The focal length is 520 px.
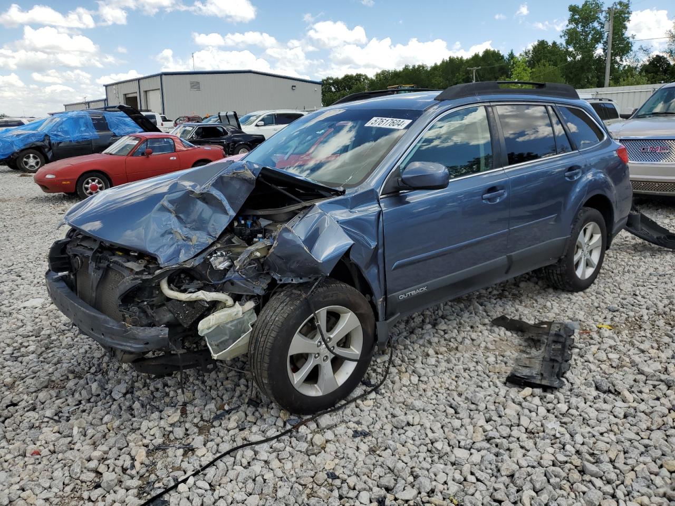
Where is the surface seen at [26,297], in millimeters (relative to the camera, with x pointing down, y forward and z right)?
(435, 5059, -3032)

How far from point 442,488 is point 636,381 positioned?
5.64ft

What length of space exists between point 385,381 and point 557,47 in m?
82.9

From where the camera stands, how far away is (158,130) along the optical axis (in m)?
16.7

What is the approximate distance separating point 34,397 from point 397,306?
7.88ft

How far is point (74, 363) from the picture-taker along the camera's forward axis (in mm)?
3742

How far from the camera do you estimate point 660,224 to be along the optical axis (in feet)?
24.5

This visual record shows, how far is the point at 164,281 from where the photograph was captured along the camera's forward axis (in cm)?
274

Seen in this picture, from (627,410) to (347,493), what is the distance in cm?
177

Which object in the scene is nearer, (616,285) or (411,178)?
(411,178)

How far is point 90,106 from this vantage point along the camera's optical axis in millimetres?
54625

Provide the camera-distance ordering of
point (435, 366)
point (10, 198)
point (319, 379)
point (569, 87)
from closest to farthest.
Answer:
point (319, 379), point (435, 366), point (569, 87), point (10, 198)

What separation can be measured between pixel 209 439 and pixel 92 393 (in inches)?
39.3

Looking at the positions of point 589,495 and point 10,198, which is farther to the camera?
point 10,198

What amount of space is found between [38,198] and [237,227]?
1057cm

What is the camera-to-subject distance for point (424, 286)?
11.3ft

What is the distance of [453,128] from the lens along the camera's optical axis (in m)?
3.61

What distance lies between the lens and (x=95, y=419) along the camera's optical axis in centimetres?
308

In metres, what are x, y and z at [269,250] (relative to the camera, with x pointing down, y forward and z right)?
(-0.02, 2.84, -0.37)

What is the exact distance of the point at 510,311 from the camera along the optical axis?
4.54m

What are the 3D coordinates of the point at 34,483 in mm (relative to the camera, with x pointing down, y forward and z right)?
(1142, 2572, -1503)

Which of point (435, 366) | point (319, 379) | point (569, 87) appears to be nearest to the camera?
point (319, 379)

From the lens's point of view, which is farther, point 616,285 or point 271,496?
point 616,285
